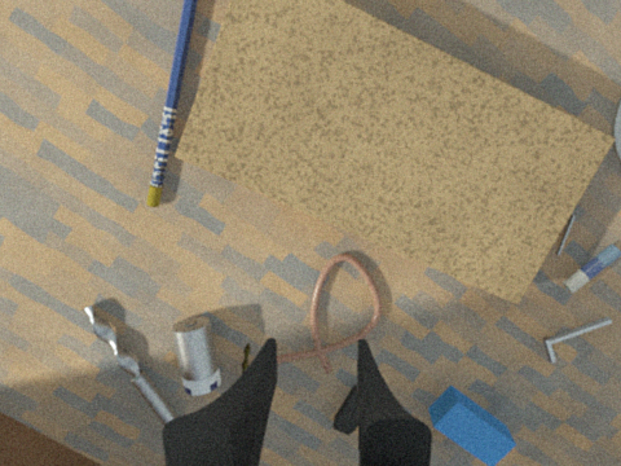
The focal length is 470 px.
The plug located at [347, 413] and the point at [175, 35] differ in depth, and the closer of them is the point at [175, 35].
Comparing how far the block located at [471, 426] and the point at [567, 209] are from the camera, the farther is the block located at [471, 426].
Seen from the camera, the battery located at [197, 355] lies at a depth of 33 cm.
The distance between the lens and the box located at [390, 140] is 28 cm.
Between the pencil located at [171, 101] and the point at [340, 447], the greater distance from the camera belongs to the point at [340, 447].
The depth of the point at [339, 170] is 29 cm.
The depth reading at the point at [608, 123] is 30 cm.
